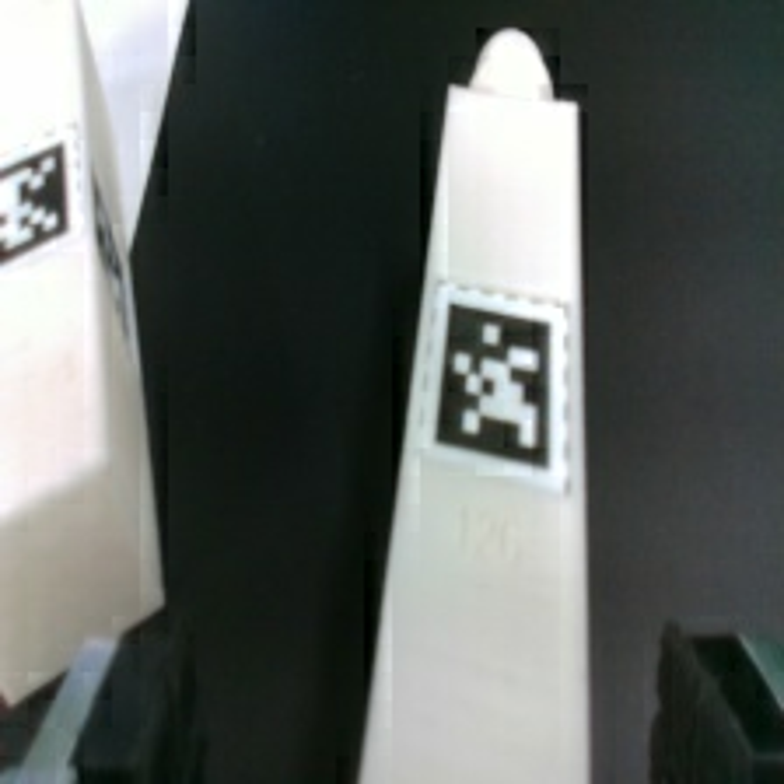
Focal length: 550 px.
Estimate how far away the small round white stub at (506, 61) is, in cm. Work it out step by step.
Physical size ~ 1.6 cm
Opposite edges: (482, 58), (544, 68)
Size in pixels = sqrt((544 - 482)**2 + (68 - 58)**2) = 63 px
Depth = focal length * physical size / size in pixels = 550 * 1.6 / 63 = 14.0 cm
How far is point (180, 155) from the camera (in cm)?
17.6
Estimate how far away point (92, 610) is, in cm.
10.8
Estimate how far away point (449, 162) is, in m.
0.125
